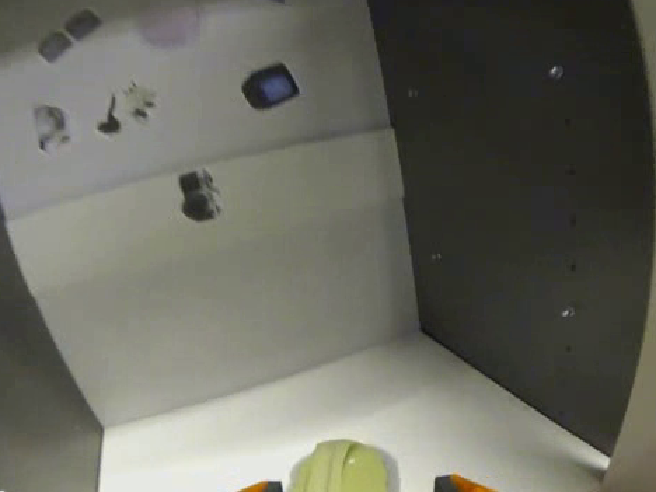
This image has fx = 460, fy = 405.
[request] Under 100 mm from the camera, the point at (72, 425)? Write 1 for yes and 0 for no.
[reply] 0
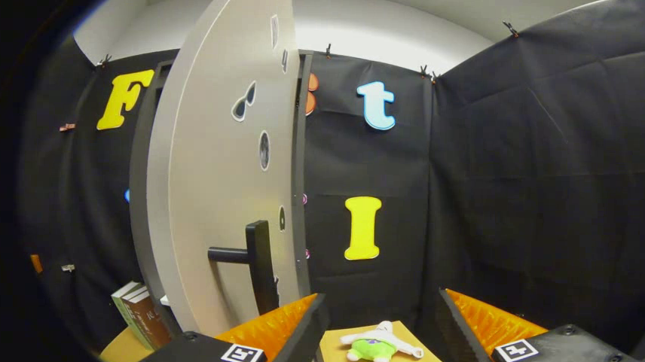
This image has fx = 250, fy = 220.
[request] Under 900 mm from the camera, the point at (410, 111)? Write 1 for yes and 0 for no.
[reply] 1
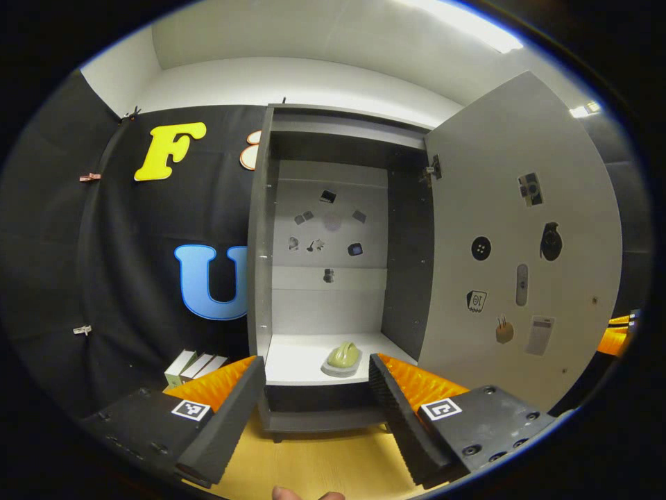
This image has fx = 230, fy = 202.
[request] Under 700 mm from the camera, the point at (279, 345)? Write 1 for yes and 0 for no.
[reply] 1
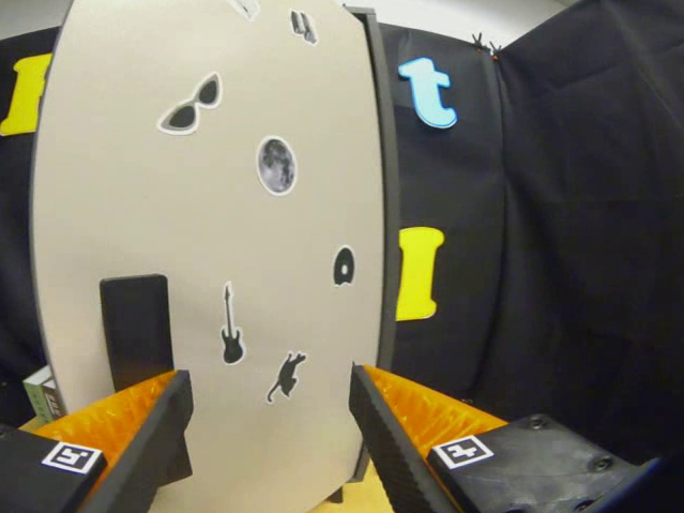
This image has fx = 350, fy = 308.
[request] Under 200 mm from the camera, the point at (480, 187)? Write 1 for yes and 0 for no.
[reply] 0
